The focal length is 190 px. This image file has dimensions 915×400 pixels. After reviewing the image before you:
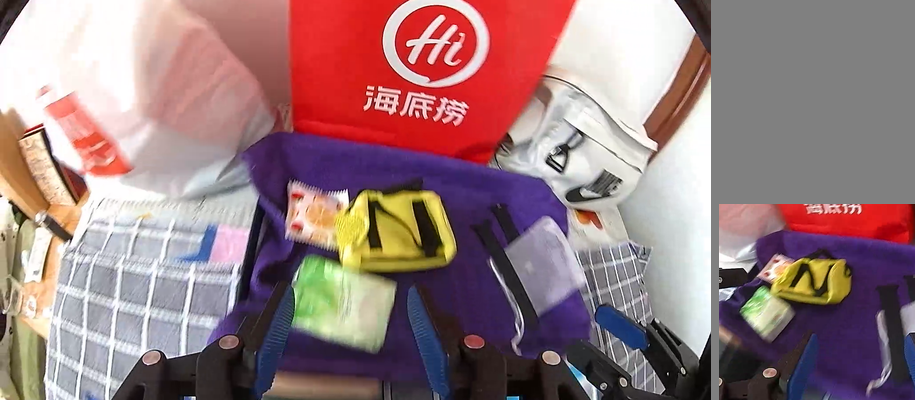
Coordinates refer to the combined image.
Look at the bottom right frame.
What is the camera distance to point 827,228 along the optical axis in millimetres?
296

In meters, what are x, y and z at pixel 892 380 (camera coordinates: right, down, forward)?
(0.075, 0.085, 0.179)

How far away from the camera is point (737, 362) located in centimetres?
21.2

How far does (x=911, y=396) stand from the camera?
0.529 ft

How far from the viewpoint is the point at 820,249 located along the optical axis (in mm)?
317

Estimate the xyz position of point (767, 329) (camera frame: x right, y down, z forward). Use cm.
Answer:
(-6.6, 3.6, 24.5)

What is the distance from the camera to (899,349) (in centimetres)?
19.4

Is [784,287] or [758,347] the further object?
[784,287]

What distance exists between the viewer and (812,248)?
324 mm

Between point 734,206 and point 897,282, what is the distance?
30.8 centimetres

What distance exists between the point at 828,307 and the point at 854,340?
61 mm

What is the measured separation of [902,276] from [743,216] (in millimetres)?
295

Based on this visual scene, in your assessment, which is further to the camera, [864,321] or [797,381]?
[864,321]

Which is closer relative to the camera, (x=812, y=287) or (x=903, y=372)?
(x=903, y=372)

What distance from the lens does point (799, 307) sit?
0.274 metres

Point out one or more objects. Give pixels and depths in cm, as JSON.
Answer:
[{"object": "zipper strip", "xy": [894, 334], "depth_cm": 20.6}]

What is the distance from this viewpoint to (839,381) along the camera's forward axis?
0.196m

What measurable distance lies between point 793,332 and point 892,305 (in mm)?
136
